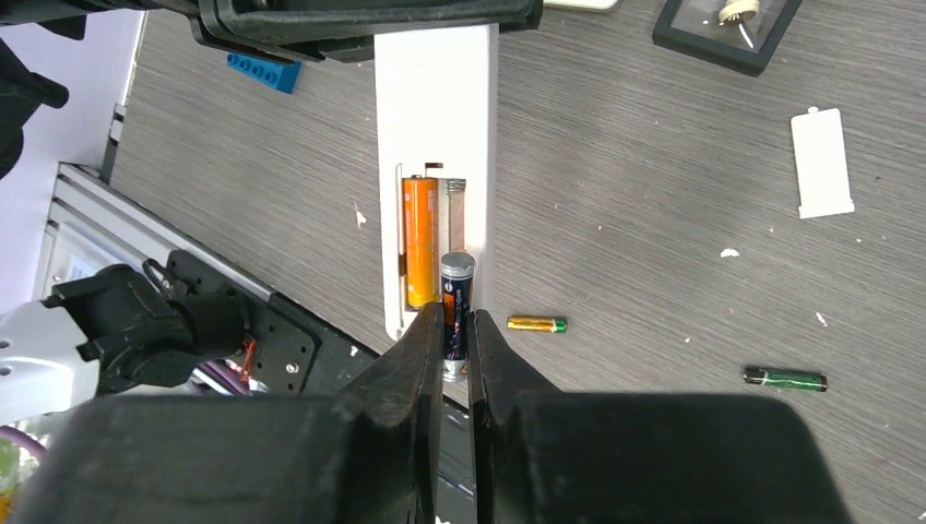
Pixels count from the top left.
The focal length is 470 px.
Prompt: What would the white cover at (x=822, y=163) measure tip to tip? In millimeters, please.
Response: 65

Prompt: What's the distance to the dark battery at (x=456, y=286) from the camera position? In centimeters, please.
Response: 14.1

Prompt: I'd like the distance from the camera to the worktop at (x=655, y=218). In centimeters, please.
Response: 31.7

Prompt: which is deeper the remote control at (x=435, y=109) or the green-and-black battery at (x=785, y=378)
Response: green-and-black battery

